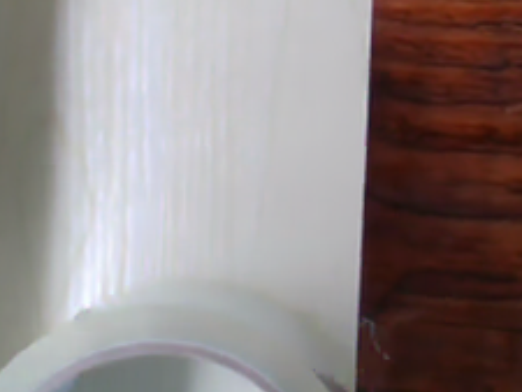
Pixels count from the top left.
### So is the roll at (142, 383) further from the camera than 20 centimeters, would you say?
yes

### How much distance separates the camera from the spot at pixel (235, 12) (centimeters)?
That's 30.3 centimeters.

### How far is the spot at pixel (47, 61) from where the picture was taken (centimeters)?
Depth: 30.7 centimeters.

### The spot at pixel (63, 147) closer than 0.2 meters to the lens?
no

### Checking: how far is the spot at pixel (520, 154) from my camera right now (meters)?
Somewhere near 0.556 meters.

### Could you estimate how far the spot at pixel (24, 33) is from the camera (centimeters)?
30.7 centimeters.

